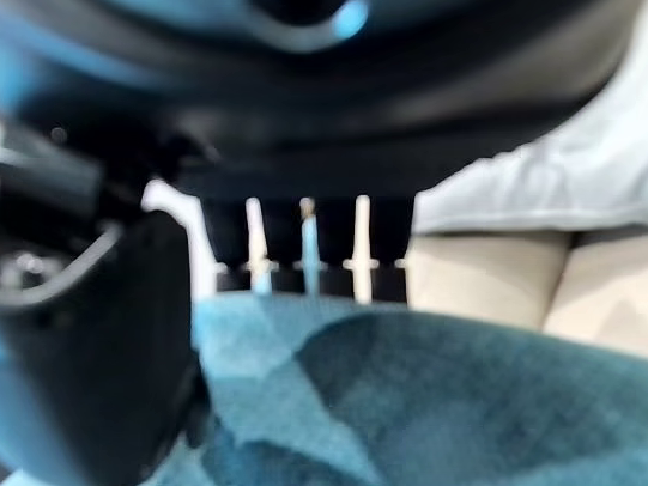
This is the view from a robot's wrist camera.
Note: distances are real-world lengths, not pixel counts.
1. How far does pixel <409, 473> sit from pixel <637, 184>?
37.2 cm.
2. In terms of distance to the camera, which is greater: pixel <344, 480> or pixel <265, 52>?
Pixel <344, 480>.
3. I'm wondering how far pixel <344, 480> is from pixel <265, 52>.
7.7 cm.
